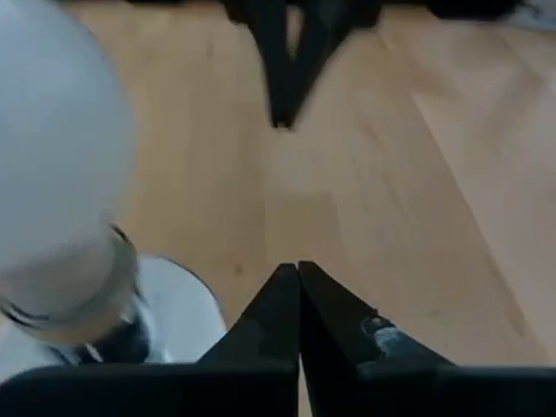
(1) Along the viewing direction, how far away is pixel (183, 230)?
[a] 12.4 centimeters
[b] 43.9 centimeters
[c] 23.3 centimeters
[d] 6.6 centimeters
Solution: c
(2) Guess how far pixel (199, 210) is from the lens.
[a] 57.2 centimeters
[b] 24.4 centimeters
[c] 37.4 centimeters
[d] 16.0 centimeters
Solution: b
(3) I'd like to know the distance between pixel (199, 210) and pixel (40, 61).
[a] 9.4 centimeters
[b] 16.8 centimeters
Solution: b
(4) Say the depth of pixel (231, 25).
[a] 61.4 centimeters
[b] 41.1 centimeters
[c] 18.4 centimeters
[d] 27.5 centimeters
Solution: b
